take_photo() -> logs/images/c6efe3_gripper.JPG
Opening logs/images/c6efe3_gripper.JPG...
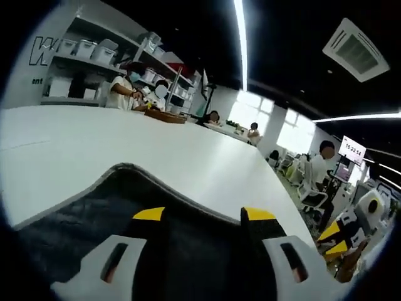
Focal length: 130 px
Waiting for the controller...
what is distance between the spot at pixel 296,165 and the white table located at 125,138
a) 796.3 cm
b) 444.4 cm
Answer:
b
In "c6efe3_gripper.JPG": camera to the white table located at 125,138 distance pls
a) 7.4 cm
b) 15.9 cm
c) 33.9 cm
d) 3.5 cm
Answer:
c
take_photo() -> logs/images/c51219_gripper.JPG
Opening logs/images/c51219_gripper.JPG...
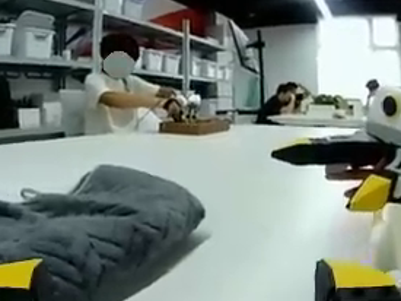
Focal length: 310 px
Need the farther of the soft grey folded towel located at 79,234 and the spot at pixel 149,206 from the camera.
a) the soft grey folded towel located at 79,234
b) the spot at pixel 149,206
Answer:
b
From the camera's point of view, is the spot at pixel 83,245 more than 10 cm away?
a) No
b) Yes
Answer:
b
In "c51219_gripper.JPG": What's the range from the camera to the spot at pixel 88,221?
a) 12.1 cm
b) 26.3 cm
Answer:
b
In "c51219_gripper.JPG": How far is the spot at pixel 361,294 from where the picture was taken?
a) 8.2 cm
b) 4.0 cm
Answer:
a
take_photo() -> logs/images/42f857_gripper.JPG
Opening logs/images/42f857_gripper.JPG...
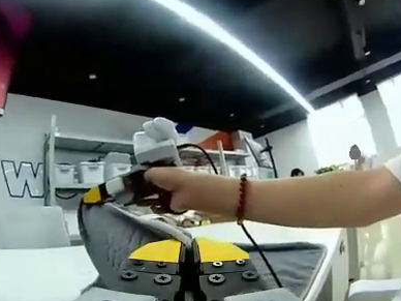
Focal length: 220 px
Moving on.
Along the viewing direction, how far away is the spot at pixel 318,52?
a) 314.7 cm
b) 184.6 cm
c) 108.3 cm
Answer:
a
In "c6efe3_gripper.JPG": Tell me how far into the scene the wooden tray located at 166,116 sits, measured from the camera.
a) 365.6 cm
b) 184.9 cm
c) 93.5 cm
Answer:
c
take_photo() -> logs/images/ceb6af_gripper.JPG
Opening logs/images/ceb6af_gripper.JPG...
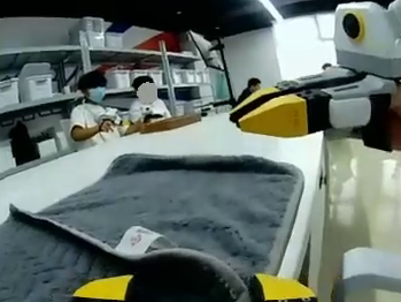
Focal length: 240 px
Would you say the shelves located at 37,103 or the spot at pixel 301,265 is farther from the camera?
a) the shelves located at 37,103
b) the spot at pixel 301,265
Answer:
a
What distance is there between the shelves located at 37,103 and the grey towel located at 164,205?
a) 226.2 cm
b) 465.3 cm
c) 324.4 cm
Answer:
a
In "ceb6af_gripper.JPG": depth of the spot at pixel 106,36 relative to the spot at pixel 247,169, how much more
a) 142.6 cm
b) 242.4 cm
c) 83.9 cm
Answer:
b
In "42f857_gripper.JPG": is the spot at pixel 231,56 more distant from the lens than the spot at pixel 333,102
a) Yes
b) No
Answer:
b
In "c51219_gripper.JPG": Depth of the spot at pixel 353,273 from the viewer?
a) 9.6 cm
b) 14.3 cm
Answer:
a
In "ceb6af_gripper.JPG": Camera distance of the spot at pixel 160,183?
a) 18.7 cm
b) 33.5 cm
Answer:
b
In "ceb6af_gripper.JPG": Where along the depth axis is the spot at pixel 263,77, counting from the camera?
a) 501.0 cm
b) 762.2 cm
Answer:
a
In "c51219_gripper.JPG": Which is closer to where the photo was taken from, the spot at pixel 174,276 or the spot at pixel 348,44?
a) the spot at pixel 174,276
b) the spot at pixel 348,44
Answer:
a
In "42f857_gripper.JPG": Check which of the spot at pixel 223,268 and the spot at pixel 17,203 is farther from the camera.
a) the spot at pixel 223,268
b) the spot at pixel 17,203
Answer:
b
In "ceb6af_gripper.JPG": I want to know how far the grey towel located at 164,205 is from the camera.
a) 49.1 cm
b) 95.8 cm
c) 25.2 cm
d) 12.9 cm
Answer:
c
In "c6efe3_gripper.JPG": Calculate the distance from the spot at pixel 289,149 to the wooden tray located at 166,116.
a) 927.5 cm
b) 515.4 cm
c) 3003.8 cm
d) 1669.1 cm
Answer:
b
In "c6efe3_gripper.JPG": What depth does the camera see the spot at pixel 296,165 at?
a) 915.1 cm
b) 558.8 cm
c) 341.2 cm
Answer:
c
